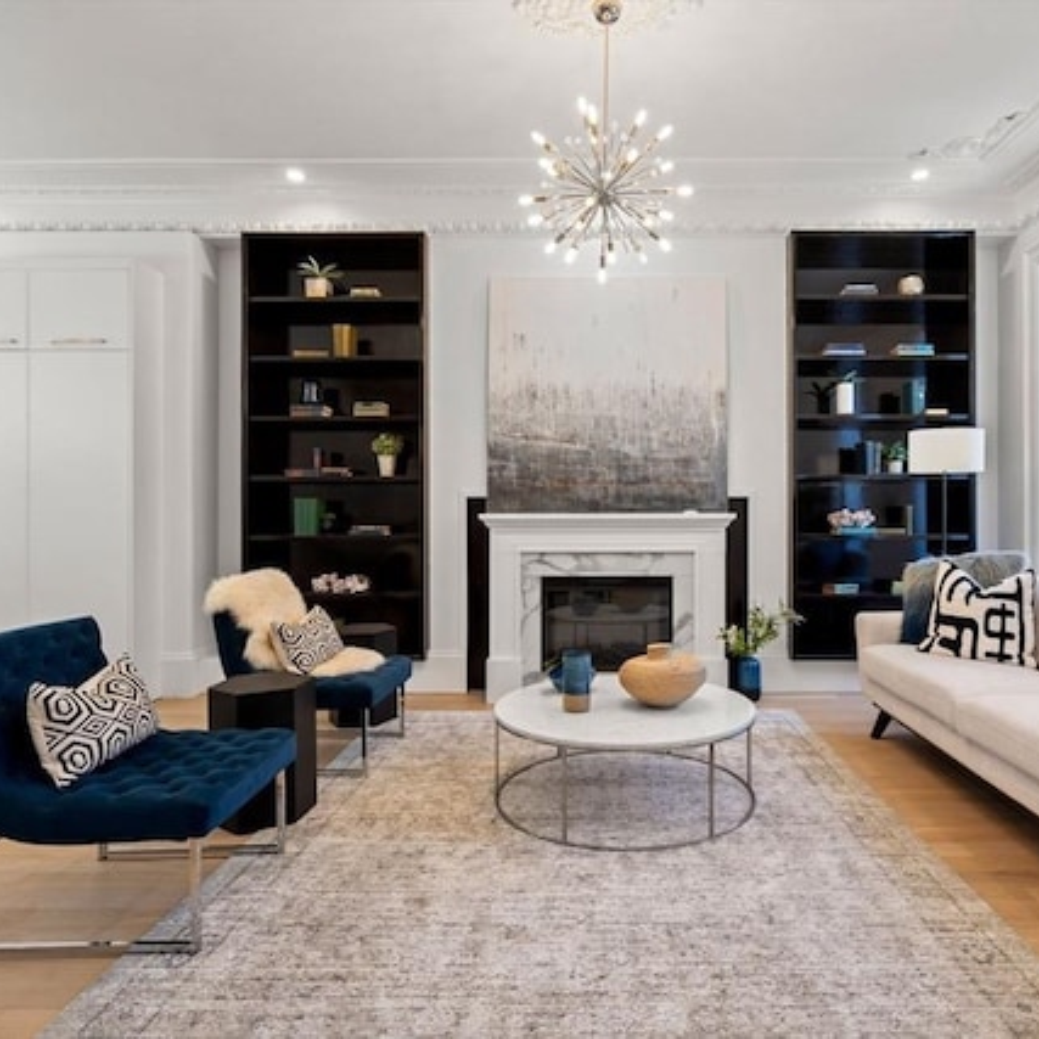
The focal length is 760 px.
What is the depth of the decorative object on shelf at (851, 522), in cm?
489.8
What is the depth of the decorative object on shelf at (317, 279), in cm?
481.6
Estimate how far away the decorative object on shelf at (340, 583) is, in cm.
478.1
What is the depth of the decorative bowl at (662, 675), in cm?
288.9
